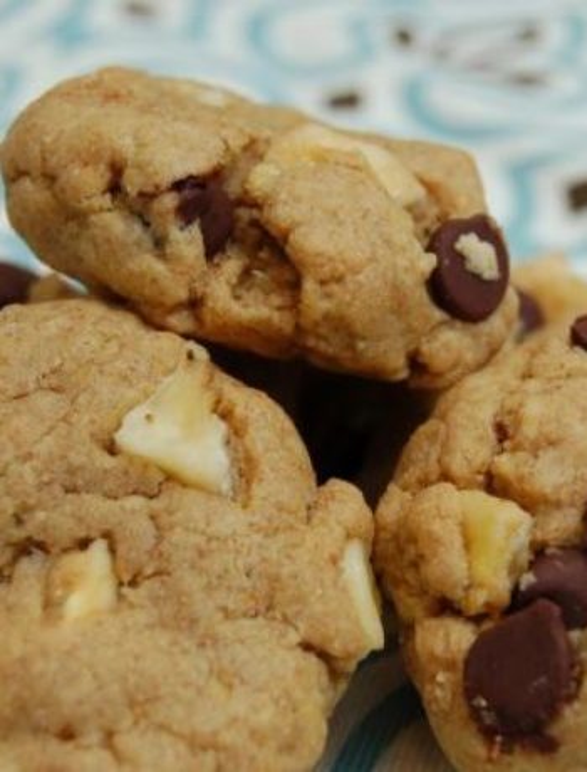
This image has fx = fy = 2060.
depth of pixel (x=118, y=160)
Use mm. Answer: Approx. 194 mm
depth of the chocolate chip seen at (x=520, y=672)
Use mm. Answer: Approx. 176 mm
depth of pixel (x=301, y=156)
Use mm. Answer: Approx. 198 mm
depth of the cookie crumb
Use mm. Answer: Approx. 198 mm
depth of the white chocolate chunk seen at (x=337, y=143)
Use mm. Answer: Approx. 201 mm
